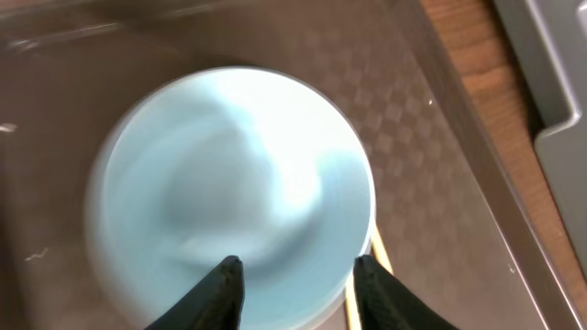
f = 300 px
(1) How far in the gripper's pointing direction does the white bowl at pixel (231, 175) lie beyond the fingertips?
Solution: 8.4 cm.
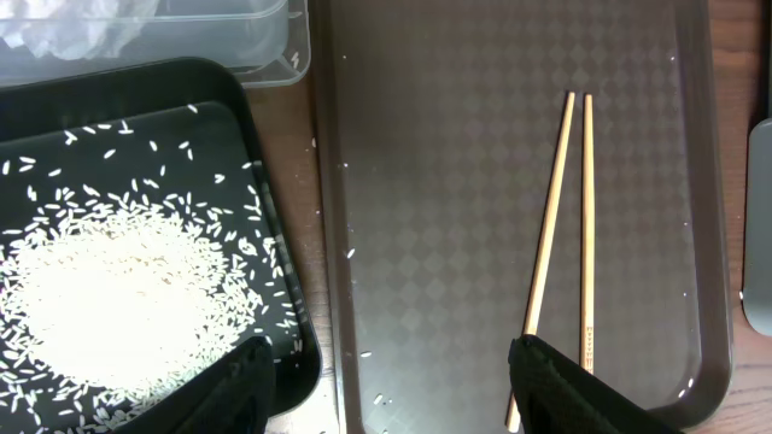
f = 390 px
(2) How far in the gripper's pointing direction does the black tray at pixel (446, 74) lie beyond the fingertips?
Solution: 20.9 cm.
